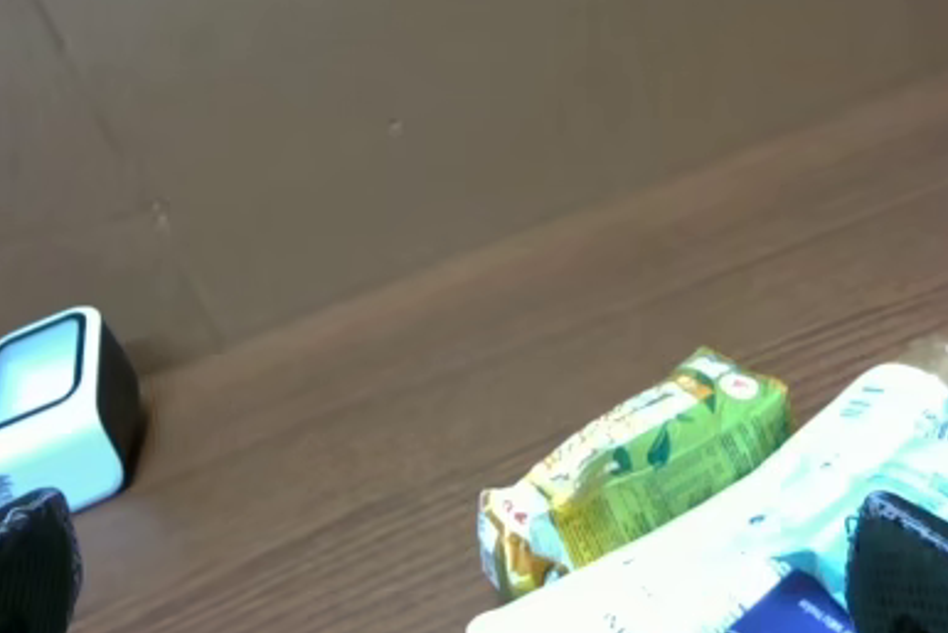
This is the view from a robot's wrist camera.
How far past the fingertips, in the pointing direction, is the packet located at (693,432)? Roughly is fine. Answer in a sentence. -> The axial distance from the jaws to the packet located at (693,432) is 179 millimeters.
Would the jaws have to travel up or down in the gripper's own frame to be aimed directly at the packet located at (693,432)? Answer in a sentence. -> To aim directly at the packet located at (693,432), the end effector must shift, in its own frame, down.
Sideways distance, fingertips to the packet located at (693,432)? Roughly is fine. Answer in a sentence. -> The left/right gap between the gripper fingers and the packet located at (693,432) measures 90 millimeters to the right.
